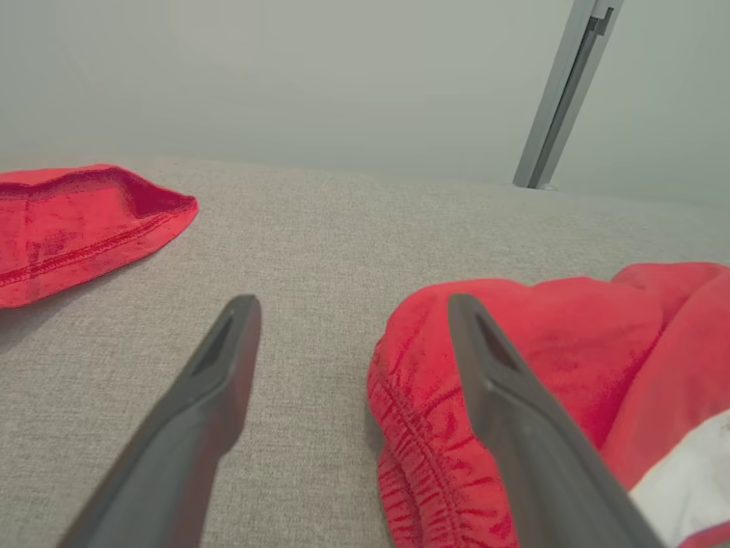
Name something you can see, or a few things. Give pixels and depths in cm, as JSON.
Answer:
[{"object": "garment", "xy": [634, 330], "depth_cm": 19.5}]

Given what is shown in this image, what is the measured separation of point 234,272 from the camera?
28.5 cm

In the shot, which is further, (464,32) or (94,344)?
(464,32)

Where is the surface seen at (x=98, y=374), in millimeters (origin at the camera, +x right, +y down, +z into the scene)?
(-123, 46, 220)

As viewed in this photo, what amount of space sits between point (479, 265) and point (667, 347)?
0.137 meters

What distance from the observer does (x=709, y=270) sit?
0.245 m

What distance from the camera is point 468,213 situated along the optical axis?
1.255 ft

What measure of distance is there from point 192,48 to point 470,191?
379mm

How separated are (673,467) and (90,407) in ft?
0.782

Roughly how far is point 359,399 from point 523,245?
0.187m

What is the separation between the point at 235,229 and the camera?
1.062 ft

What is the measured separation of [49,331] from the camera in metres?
0.236

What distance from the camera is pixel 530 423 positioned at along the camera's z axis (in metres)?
0.073

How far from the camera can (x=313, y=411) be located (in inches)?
8.53

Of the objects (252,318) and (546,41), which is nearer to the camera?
(252,318)

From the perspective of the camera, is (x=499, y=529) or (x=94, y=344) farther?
(x=94, y=344)

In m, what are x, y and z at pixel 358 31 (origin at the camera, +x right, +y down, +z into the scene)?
(-0.009, -0.276, 0.526)

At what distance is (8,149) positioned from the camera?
669 millimetres
